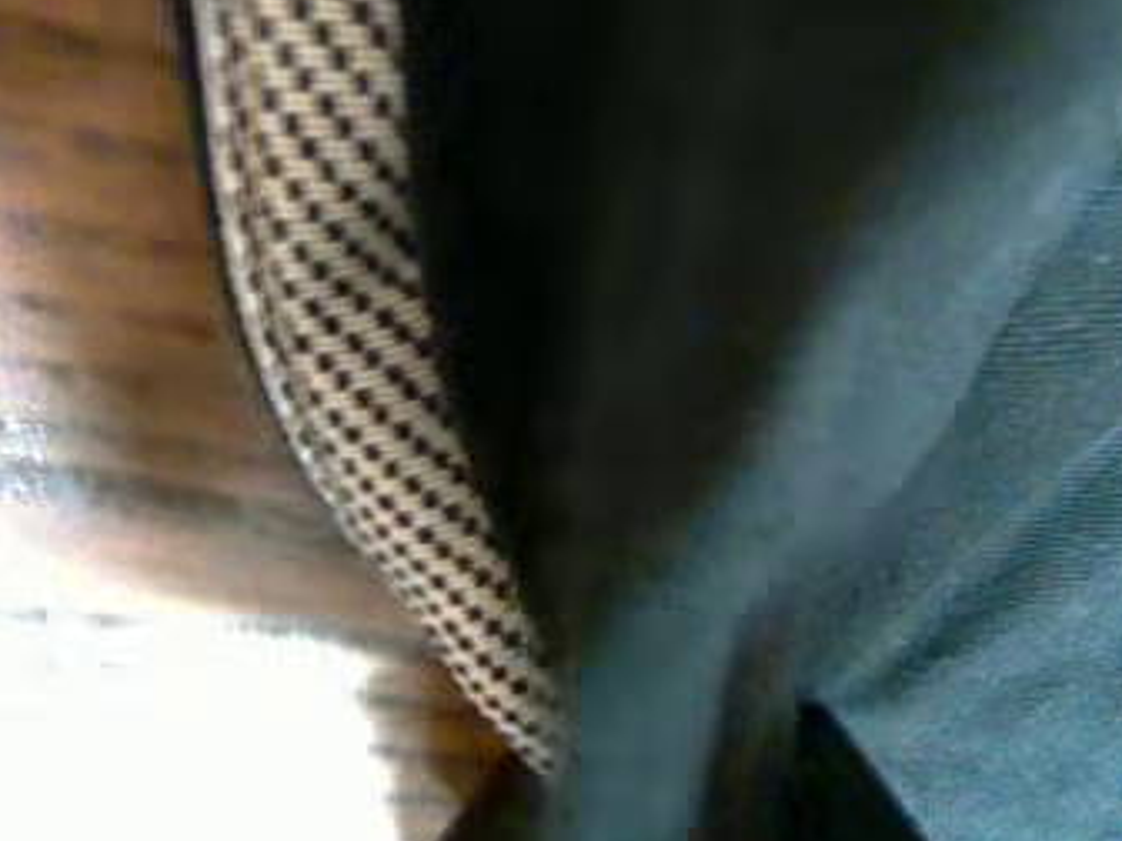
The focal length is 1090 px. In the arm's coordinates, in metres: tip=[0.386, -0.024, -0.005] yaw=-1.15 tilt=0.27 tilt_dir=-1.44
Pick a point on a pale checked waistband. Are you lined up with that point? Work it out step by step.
Pale checked waistband: at (342, 332)
Going straight down, the gripper lands at: (658, 674)
Offset right in the picture ≈ -0.023 m
Offset up in the picture ≈ 0.042 m
Picture right, in the arm's axes = (cos(yaw), sin(yaw)) = (cos(-1.15), sin(-1.15)) = (0.408, -0.913)
Picture up, in the arm's axes = (-sin(yaw), cos(yaw)) = (0.913, 0.408)
Move = offset right × picture right + offset up × picture up = -0.023 × (0.408, -0.913) + 0.042 × (0.913, 0.408) = (0.029, 0.038) m
New position = tip + move = (0.386, -0.024) + (0.029, 0.038) = (0.415, 0.014) m
Distance to move = √(0.029² + 0.038²) = 0.048 m
Lined up (within 0.02 m)? 0.048 ≥ 0.02, so no
